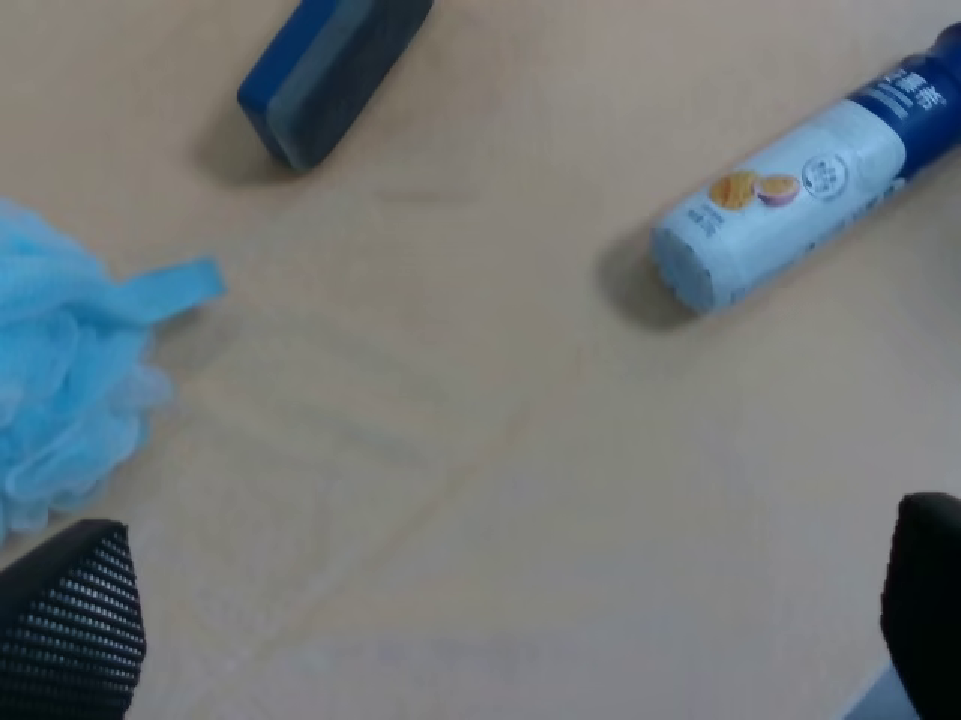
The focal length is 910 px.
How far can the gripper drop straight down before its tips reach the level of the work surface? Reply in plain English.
The drop is 0.276 metres.
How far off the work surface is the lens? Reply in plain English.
The camera is at 0.399 metres.
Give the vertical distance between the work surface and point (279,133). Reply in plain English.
It's 0.042 metres up.
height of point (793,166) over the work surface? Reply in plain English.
Its height is 0.046 metres.
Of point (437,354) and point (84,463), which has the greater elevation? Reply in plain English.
Point (84,463) is higher.
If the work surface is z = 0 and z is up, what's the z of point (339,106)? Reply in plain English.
It's 0.025 metres up.
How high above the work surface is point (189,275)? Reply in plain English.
Its height is 0.049 metres.
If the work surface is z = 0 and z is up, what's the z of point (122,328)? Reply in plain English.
Its height is 0.060 metres.
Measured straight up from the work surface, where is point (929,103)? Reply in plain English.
It's 0.045 metres up.
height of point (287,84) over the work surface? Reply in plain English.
Its height is 0.054 metres.
